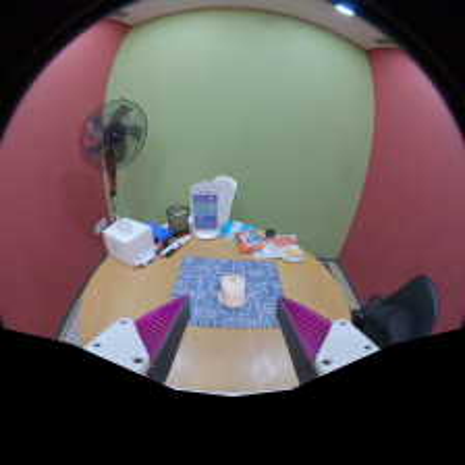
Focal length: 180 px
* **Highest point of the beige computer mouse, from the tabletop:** 4.2 centimeters
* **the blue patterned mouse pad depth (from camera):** 50.5 centimeters
